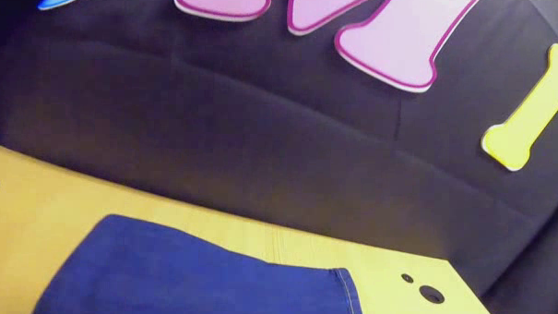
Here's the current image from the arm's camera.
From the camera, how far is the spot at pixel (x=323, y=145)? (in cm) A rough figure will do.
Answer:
roughly 41 centimetres
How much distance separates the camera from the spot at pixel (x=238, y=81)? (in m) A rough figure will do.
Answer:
roughly 0.37 metres
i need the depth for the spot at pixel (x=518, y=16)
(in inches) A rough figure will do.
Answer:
roughly 12 inches
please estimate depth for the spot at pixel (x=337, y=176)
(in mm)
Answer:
roughly 431 millimetres
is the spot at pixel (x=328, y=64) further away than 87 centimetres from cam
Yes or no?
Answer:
no
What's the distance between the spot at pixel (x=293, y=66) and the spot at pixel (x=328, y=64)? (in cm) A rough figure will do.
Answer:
roughly 4 centimetres
